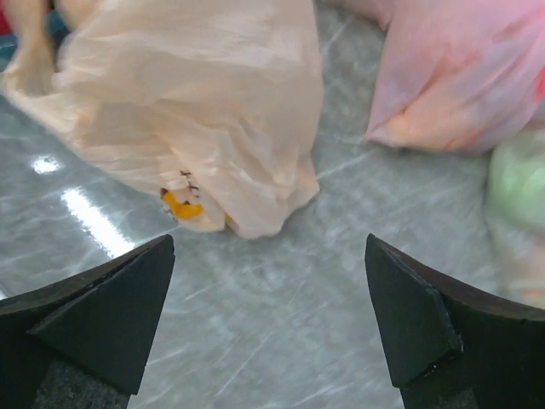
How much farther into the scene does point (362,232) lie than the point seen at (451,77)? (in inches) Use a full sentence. With the point seen at (451,77) set to zero depth, point (362,232) sits at 3.3 in.
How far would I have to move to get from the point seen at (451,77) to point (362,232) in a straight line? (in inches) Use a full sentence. Between the point seen at (451,77) and point (362,232), the distance is 7.3 in.
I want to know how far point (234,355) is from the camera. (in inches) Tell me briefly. Along the camera's viewing axis, point (234,355) is 14.3 in out.
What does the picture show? A gripper's two dark fingers are open above a shiny grey surface with several thin plastic bags on it.
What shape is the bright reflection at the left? A narrow, slanted streak
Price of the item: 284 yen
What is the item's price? The item's price is 284 yen.
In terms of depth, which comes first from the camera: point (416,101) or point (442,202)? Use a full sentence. In the comparison between point (416,101) and point (442,202), the closer to the camera is point (416,101).
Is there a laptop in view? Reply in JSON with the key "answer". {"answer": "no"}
